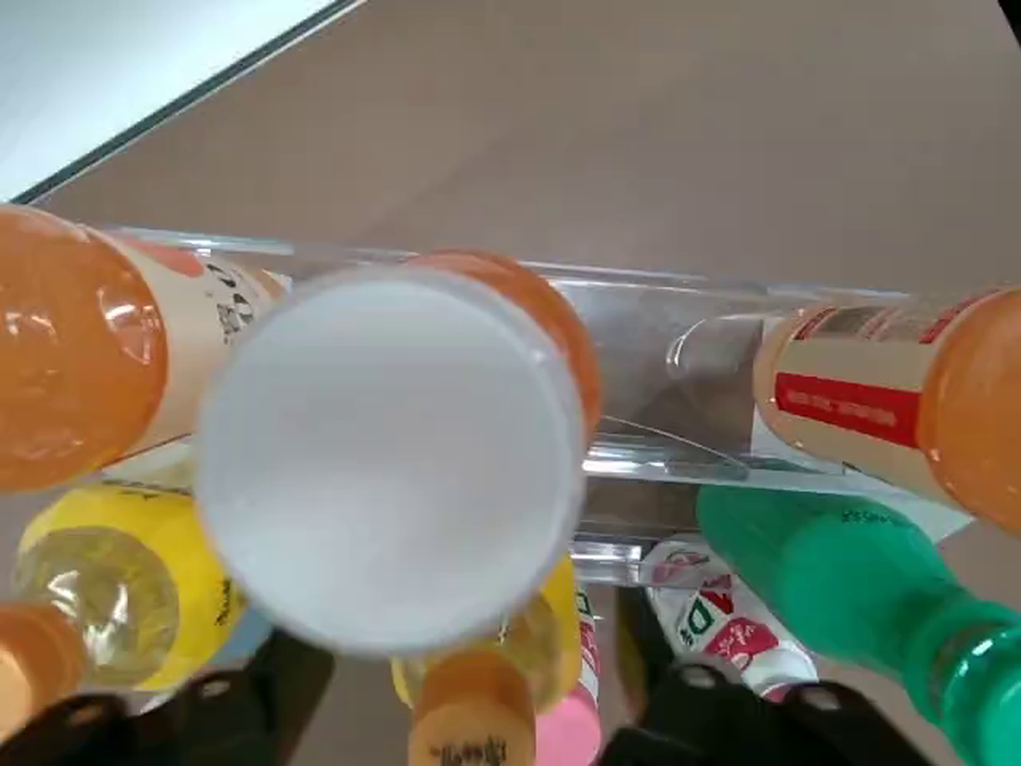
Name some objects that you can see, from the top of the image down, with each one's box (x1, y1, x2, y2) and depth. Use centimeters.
orange bottle: [0, 206, 282, 490], 13.3 cm
clear plastic shelf rack: [124, 228, 917, 586], 24.6 cm
orange bottle: [407, 251, 601, 436], 15.7 cm
orange bottle: [755, 289, 1021, 533], 15.4 cm
yellow labeled bottle: [0, 484, 244, 739], 16.4 cm
green bottle: [697, 487, 1021, 766], 21.7 cm
white red bottle: [643, 536, 818, 701], 32.5 cm
yellow labeled bottle: [392, 557, 581, 766], 12.6 cm
pink bottle: [536, 584, 601, 766], 25.2 cm
orange bottle: [0, 603, 86, 742], 14.0 cm
orange bottle: [408, 651, 536, 766], 12.3 cm

